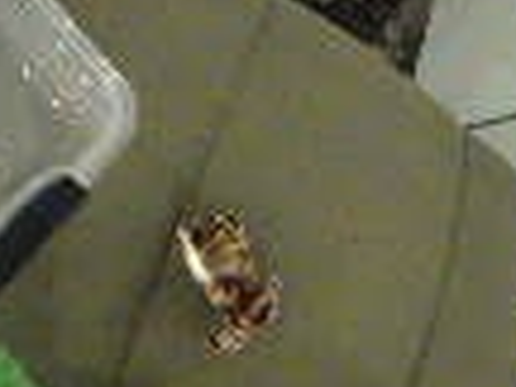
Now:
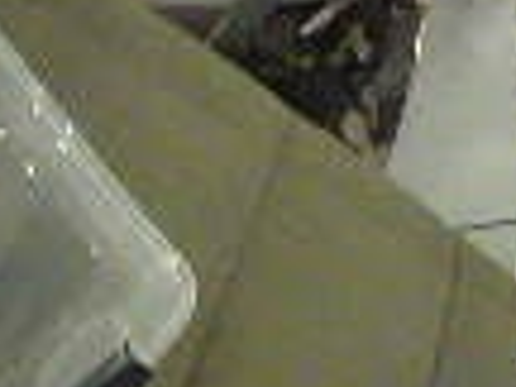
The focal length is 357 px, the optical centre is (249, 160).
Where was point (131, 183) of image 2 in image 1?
[105, 52]
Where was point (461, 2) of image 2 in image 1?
out of view
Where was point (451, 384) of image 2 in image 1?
[464, 290]
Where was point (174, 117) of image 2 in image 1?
out of view
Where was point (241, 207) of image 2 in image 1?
[221, 76]
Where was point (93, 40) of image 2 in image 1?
out of view
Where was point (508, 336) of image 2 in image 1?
out of view
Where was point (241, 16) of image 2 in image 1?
out of view
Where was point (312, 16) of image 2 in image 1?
out of view
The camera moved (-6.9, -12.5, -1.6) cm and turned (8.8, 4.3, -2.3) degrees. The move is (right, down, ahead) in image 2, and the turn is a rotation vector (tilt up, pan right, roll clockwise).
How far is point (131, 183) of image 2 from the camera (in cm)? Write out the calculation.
Match in image 1: (105, 52)
Lens distortion: too large to triangulate
Depth by eye: about 50.3 cm
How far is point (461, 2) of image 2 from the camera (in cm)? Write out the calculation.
Match in image 1: out of view, so can't triangulate
Depth by eye: about 466.5 cm
